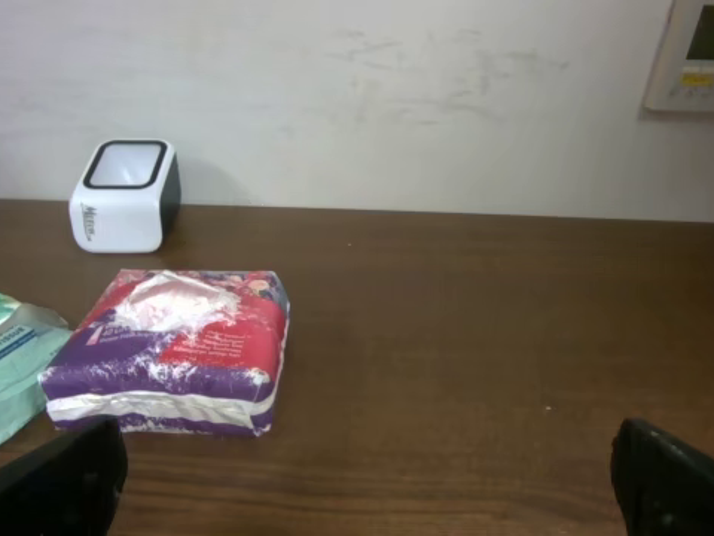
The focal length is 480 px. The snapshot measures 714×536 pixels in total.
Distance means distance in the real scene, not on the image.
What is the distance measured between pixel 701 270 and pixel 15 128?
0.817m

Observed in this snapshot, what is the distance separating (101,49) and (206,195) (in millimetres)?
198

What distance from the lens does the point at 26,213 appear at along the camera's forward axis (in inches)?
23.36

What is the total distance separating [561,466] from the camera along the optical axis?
292 mm

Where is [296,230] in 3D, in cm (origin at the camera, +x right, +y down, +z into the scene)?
(-7.1, -4.5, 57.2)

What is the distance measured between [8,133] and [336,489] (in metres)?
0.602

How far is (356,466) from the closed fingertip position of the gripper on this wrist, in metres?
0.211

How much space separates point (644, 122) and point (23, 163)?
77.5 cm

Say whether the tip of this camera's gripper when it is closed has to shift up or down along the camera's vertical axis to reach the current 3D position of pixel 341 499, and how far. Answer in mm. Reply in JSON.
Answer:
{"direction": "down", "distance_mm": 95}

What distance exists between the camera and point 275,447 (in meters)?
0.299

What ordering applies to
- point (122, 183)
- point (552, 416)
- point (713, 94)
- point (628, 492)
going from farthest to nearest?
point (713, 94) > point (122, 183) > point (552, 416) > point (628, 492)

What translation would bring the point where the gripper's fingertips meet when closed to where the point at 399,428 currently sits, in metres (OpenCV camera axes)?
(0.027, 0.070, 0.221)

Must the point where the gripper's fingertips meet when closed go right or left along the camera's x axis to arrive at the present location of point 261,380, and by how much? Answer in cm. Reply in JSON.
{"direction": "left", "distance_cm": 5.7}

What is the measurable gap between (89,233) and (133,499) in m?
0.319

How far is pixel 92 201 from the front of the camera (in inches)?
19.01

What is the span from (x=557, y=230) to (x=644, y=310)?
0.173 m

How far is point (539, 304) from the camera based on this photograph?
1.470ft

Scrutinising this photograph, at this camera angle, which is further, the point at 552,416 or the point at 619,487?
the point at 552,416

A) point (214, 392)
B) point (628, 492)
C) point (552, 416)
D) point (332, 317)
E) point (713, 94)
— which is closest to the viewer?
point (628, 492)

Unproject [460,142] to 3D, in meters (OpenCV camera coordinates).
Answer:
(0.127, -0.154, 0.591)

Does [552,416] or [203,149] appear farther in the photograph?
[203,149]

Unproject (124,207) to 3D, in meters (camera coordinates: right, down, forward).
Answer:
(-0.234, -0.060, 0.486)

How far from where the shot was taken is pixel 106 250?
50.7 cm

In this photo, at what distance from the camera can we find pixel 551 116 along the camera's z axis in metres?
0.574

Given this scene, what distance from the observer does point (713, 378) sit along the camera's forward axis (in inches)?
14.43

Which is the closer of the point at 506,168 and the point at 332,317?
the point at 332,317

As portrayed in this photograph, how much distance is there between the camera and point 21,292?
441 millimetres
